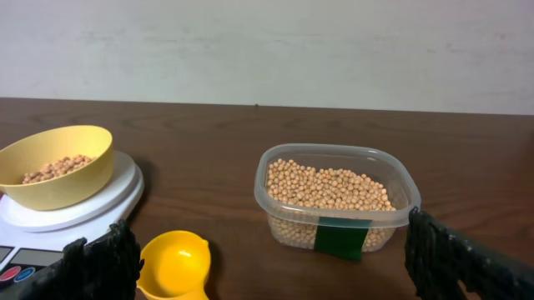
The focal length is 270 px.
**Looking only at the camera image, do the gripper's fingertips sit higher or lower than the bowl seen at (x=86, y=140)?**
Lower.

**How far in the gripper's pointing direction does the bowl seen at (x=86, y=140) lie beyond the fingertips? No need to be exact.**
24 cm.

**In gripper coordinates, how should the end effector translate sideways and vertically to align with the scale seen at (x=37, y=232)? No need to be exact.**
Left by 24 cm; down by 12 cm.

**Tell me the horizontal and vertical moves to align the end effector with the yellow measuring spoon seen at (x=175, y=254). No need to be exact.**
Left by 8 cm; down by 13 cm.

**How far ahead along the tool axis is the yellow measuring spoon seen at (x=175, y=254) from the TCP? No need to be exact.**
12 cm.

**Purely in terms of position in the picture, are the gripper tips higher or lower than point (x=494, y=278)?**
Higher.

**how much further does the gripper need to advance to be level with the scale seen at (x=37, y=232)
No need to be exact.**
14 cm.

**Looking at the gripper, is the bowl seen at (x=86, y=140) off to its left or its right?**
Left.

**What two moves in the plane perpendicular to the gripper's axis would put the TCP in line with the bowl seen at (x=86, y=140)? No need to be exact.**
Left by 23 cm; down by 6 cm.

